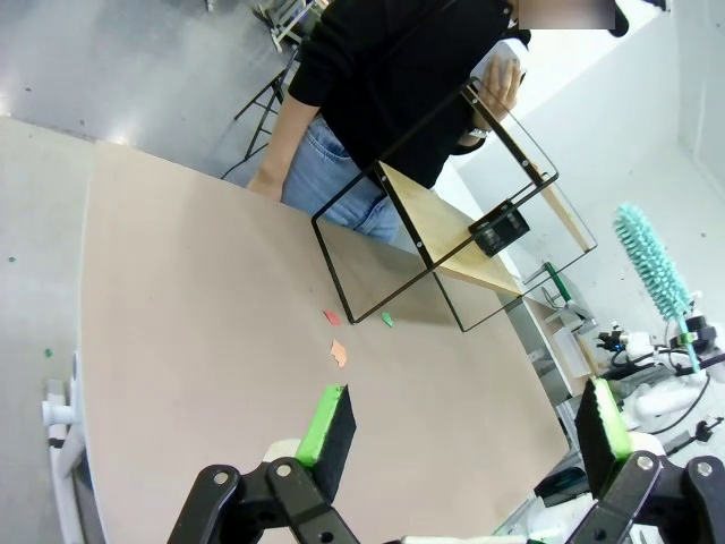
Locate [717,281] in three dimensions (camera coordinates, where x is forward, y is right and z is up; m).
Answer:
(2.415, 2.866, -0.027)

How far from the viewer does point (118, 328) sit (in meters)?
0.329

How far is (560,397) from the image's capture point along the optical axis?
5.937 ft

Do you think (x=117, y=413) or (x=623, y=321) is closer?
(x=117, y=413)

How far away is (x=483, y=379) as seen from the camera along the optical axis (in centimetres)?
86.1

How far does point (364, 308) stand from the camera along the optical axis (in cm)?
66.7

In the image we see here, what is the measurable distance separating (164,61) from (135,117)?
2.184 ft

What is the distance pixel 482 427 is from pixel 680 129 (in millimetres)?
3635

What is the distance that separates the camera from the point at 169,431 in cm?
31.1

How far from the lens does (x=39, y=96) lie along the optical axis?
114.2 centimetres

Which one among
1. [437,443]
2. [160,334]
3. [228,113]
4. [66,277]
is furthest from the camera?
[228,113]

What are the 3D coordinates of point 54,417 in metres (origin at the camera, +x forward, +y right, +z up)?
(0.807, -0.797, -0.361)

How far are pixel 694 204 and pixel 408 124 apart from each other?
11.165 feet

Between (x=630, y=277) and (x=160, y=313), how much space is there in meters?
3.532

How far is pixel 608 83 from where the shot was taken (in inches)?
81.95

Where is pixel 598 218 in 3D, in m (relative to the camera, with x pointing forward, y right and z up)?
(3.214, 2.102, 0.534)

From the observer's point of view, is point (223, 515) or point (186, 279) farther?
point (186, 279)

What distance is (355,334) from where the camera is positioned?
60.5 centimetres

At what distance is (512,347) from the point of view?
114.0cm

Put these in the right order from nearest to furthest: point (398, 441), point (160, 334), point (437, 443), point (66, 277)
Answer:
point (160, 334)
point (398, 441)
point (437, 443)
point (66, 277)

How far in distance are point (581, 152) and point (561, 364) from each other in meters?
1.612

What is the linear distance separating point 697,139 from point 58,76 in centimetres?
438.5

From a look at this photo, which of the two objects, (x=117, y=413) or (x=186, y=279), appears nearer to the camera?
(x=117, y=413)
